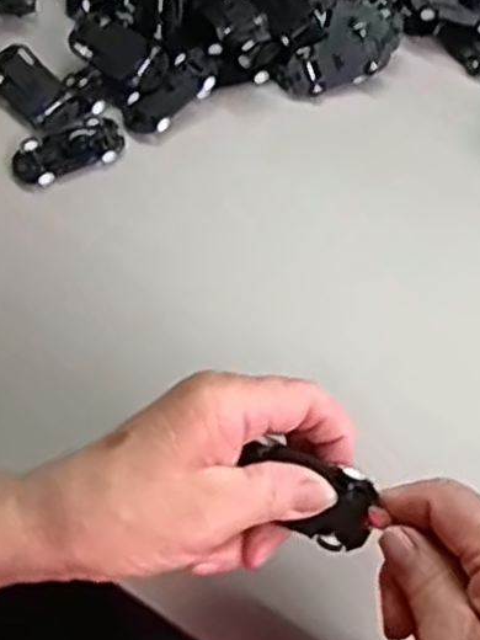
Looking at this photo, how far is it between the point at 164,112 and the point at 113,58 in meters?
0.05

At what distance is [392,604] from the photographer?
331mm

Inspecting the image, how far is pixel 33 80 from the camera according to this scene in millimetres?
525

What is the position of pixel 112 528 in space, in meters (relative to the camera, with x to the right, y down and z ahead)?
(-0.042, 0.070, 0.300)

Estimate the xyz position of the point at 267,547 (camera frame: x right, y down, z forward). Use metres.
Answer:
(0.012, 0.088, 0.341)

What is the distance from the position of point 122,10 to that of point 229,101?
8.7cm

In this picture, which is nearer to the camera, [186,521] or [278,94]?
[186,521]

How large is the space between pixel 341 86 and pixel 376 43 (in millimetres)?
34

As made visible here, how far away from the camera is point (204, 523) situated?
1.003ft

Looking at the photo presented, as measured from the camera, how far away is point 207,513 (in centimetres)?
30.6

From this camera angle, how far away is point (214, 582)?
40.6cm

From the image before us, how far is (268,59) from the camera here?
0.53 m

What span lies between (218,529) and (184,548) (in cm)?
1.3

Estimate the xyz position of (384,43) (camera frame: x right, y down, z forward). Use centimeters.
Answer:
(9.1, -17.4, 51.9)

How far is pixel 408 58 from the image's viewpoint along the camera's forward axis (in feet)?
1.75

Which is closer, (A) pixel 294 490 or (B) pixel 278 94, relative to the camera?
(A) pixel 294 490

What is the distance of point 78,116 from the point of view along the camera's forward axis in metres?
0.52

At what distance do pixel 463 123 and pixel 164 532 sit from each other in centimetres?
33.0

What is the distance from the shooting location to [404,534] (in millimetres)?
322

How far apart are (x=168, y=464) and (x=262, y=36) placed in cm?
31.1
